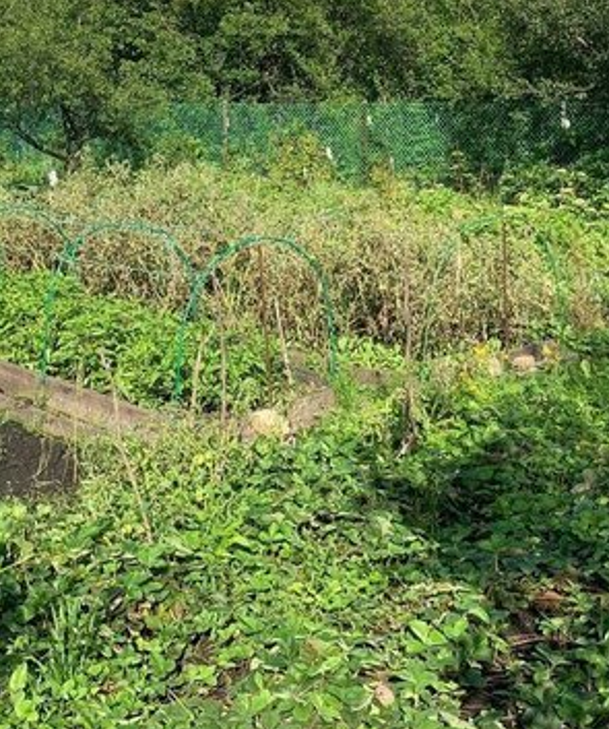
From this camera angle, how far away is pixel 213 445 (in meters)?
4.48

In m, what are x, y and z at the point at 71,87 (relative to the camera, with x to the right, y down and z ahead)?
(-2.65, -3.14, 11.21)

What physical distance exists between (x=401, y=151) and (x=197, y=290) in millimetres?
8985

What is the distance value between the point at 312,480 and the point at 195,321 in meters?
2.33

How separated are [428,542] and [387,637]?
0.60m

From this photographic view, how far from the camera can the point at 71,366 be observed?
593 centimetres

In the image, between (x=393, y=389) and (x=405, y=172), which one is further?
(x=405, y=172)

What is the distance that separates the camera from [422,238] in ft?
21.1

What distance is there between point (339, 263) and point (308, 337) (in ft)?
1.88

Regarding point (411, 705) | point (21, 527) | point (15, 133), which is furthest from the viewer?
point (15, 133)

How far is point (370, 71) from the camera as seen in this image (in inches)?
636

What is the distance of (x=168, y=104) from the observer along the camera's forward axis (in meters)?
13.8

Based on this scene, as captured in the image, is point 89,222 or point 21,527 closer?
point 21,527

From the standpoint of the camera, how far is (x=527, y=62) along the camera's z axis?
11947 mm

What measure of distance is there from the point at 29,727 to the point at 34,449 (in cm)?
245

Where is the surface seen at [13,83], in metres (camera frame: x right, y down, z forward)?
(-3.20, -3.08, 10.86)

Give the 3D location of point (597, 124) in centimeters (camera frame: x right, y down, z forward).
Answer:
(343, -279, 1147)

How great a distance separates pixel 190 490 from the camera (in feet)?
13.2

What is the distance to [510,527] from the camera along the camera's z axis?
11.5ft

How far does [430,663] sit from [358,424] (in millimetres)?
1922

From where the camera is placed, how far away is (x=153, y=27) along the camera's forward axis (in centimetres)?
1584

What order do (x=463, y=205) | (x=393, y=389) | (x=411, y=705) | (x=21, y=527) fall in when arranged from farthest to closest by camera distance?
(x=463, y=205)
(x=393, y=389)
(x=21, y=527)
(x=411, y=705)

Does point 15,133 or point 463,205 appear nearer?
point 463,205
